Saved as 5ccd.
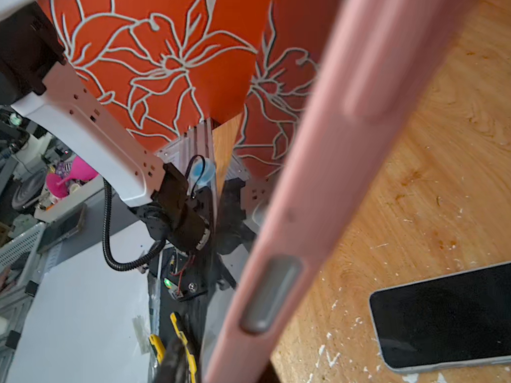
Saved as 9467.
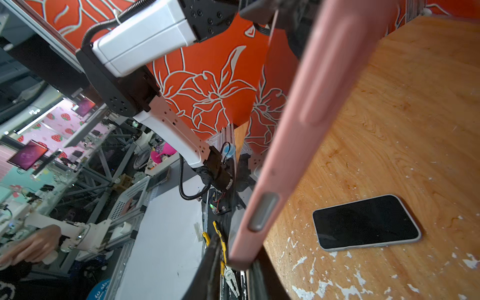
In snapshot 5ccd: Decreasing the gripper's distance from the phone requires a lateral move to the right.
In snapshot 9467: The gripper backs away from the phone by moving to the left.
